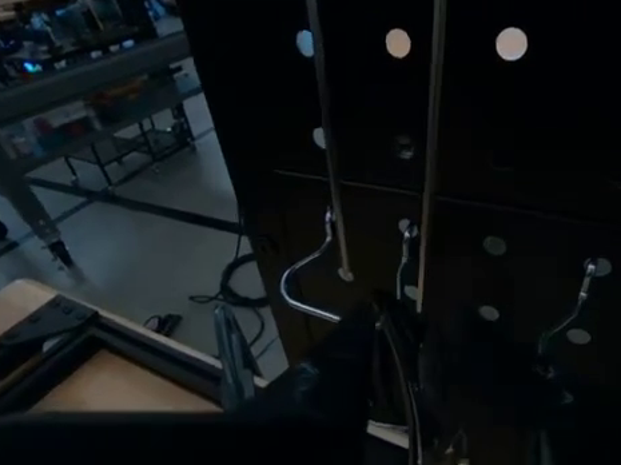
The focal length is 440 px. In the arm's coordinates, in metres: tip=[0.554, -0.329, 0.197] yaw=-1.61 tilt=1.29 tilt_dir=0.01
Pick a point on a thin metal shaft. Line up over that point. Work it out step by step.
Thin metal shaft: pixel (327, 119)
Spot straight below the gripper: (428, 433)
Error right in the picture ~ -0.019 m
Error up in the picture ~ 0.063 m
Picture right, in the arm's axes = (cos(yaw), sin(yaw)) = (cos(-1.61), sin(-1.61)) = (-0.039, -0.999)
Picture up, in the arm's axes = (-sin(yaw), cos(yaw)) = (0.999, -0.039)
Move = error right * picture right + error up * picture up = -0.019 * (-0.039, -0.999) + 0.063 * (0.999, -0.039) = (0.064, 0.017) m
New position = tip + move = (0.554, -0.329) + (0.064, 0.017) = (0.618, -0.312) m
Distance to move = sqrt(0.064**2 + 0.017**2) = 0.066 m
Already lined up (within 0.02 m)? 0.066 >= 0.02, so no
